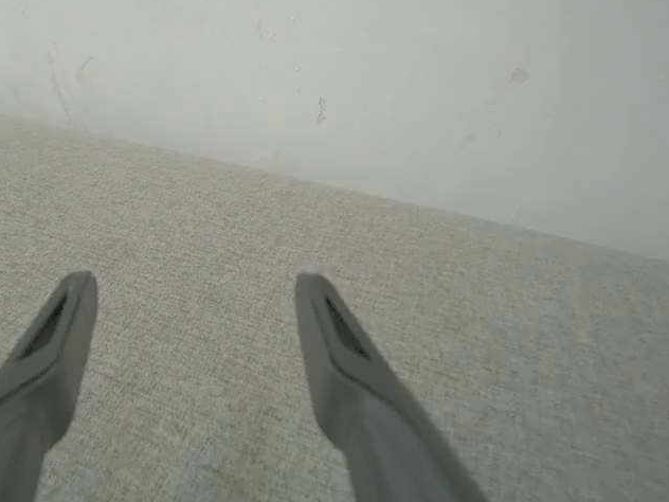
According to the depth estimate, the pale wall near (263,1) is 375 millimeters from the camera.
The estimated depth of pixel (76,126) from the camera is 487 millimeters.
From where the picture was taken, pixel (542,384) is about 193 millimeters away.
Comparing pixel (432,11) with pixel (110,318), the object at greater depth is pixel (432,11).
